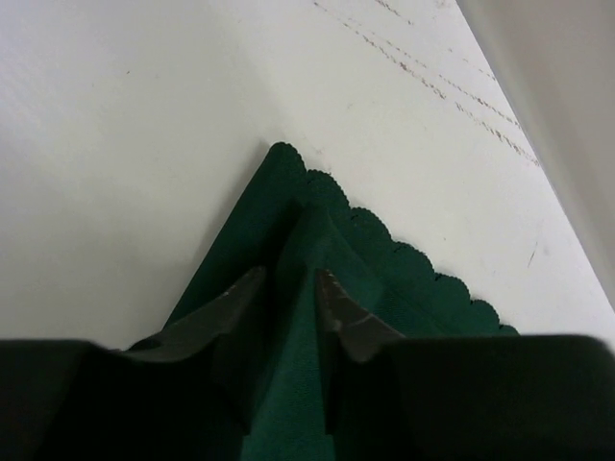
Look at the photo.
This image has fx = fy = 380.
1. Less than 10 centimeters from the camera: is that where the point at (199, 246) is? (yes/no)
no
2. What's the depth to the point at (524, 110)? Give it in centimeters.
approx. 30 centimeters
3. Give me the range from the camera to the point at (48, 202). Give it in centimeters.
approx. 14 centimeters
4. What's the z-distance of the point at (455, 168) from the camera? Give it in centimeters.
approx. 26 centimeters
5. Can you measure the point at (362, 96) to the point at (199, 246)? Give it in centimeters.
approx. 13 centimeters
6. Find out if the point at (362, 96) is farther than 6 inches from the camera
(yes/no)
yes
